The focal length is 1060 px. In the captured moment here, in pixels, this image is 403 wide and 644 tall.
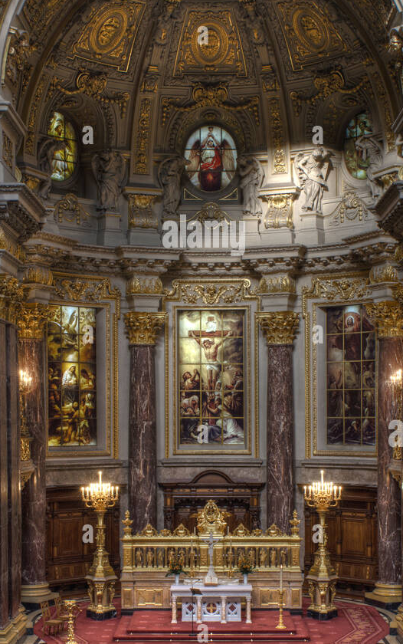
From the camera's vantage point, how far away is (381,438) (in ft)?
90.4

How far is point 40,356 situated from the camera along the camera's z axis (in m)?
28.5

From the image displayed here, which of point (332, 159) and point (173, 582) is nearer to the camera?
point (173, 582)

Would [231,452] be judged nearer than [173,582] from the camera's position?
No

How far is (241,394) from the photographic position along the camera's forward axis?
105ft

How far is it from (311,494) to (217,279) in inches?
311

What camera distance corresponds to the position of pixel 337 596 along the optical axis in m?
29.2

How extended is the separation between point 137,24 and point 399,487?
14.7 metres

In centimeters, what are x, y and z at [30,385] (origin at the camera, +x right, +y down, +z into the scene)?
(-444, 163, 2751)

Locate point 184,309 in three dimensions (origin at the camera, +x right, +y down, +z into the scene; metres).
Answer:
(-0.52, -0.39, 32.11)

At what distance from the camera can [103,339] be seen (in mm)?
31316

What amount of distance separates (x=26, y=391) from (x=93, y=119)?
8.84 metres

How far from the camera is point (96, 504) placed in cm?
2639

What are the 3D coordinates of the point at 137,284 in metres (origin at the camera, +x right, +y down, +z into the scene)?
(-1.89, -1.10, 31.11)

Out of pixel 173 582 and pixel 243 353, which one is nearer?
pixel 173 582

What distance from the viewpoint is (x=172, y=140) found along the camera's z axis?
32.3 m

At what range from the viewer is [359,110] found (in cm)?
3051

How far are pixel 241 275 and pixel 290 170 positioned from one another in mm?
3480

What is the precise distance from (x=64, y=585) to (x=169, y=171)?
12.5 meters

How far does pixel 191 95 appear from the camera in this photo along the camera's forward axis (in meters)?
31.8

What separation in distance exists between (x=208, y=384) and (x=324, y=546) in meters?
7.25
